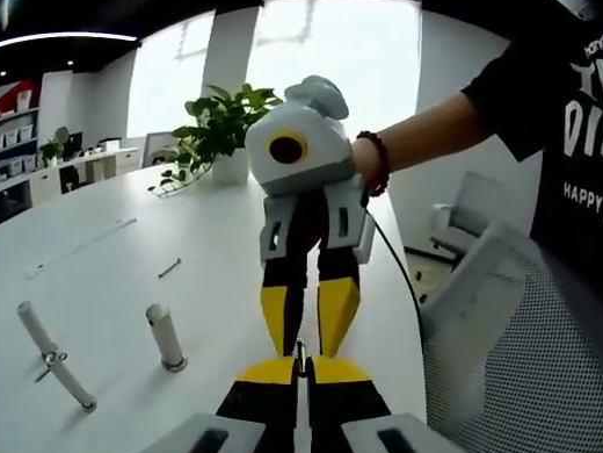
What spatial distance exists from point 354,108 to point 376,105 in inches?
8.76

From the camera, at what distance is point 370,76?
2.048m

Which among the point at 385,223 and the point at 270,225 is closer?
the point at 270,225

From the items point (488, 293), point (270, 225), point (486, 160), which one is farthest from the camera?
point (486, 160)

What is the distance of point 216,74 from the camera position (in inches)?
95.17

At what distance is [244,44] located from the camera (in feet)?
7.270

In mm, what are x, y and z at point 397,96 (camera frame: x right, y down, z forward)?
(931, -1285, 2044)

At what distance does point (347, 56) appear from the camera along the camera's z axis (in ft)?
6.695

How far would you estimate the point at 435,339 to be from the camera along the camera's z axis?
247 millimetres

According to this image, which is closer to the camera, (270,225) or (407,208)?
(270,225)

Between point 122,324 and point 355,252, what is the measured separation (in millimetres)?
254

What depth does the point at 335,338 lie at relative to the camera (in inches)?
5.07

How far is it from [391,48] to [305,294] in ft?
8.655

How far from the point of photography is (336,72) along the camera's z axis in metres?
2.123

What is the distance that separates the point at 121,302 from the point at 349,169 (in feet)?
0.968

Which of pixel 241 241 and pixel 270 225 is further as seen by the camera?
pixel 241 241

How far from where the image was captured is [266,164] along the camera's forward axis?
175 mm

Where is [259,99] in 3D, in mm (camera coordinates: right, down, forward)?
(-138, -428, 737)

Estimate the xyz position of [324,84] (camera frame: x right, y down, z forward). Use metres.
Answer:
(0.018, -0.112, 0.169)

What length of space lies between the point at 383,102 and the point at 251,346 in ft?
8.078

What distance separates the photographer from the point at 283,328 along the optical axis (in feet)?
0.467

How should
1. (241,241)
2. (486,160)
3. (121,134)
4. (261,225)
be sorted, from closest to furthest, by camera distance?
(241,241) < (261,225) < (486,160) < (121,134)

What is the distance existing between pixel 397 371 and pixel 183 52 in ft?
13.167
